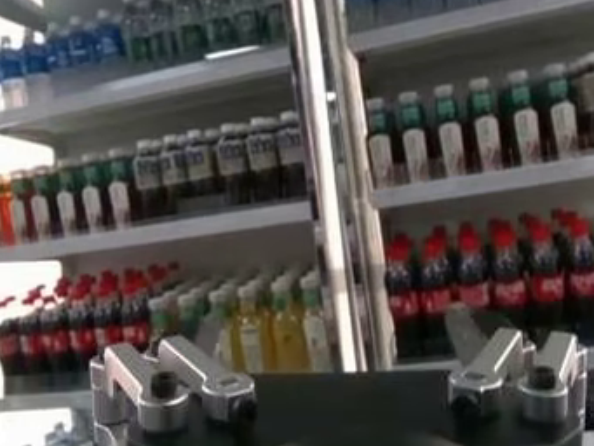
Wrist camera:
Q: distance camera the drink shelves @ (523, 133)
[cm] Reply in plain English.
A: The range from the camera to the drink shelves @ (523, 133) is 111.8 cm.
Q: distance camera the surface at (425, 267)
[cm] Reply in plain English.
A: The range from the camera to the surface at (425, 267) is 115.7 cm.
Q: distance camera the surface at (377, 263)
[cm] Reply in plain English.
A: The range from the camera to the surface at (377, 263) is 118.0 cm.
Q: distance camera the surface at (411, 302)
[cm] Reply in plain English.
A: The range from the camera to the surface at (411, 302) is 115.5 cm.
Q: distance camera the surface at (340, 110)
[cm] Reply in plain English.
A: The range from the camera to the surface at (340, 110) is 112.2 cm.
Q: distance camera the surface at (563, 304)
[cm] Reply in plain English.
A: The range from the camera to the surface at (563, 304) is 108.6 cm.
Q: Relative to the camera, is the surface at (514, 283) nearer than the surface at (133, 304)?
A: Yes.
